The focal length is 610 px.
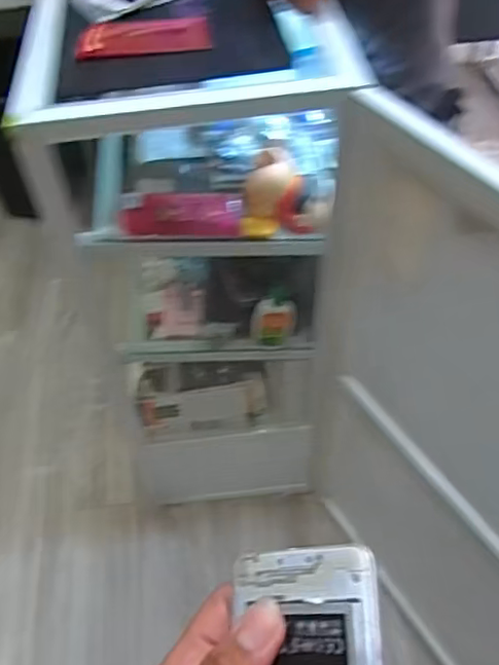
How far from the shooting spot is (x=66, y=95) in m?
0.698

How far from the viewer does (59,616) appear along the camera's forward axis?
1.339 m

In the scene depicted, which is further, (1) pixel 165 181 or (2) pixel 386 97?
(1) pixel 165 181

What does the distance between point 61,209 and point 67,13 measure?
0.278 metres

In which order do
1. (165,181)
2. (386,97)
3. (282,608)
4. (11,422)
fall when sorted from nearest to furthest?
(282,608) → (386,97) → (165,181) → (11,422)

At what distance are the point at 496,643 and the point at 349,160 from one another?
0.994 metres

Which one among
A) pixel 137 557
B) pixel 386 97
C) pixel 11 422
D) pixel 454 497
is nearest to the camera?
pixel 386 97

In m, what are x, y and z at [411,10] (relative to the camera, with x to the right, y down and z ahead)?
(0.225, -0.450, 0.851)

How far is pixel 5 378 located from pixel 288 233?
117.4 centimetres

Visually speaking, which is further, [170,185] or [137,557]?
[137,557]

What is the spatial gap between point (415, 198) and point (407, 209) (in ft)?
0.075

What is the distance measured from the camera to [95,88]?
28.02 inches

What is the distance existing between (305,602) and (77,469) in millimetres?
1396

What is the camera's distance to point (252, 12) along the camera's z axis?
30.47 inches

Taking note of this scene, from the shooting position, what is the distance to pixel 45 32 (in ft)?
2.523

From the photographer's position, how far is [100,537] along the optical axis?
1.404 metres

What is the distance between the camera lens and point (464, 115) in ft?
3.500

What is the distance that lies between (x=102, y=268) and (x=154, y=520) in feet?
2.692

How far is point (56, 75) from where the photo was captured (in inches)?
28.45

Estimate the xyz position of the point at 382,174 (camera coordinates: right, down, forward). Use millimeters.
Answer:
(147, -176, 681)

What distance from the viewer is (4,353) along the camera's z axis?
1.741 metres

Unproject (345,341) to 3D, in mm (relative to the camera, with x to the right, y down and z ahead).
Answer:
(151, 14, 983)
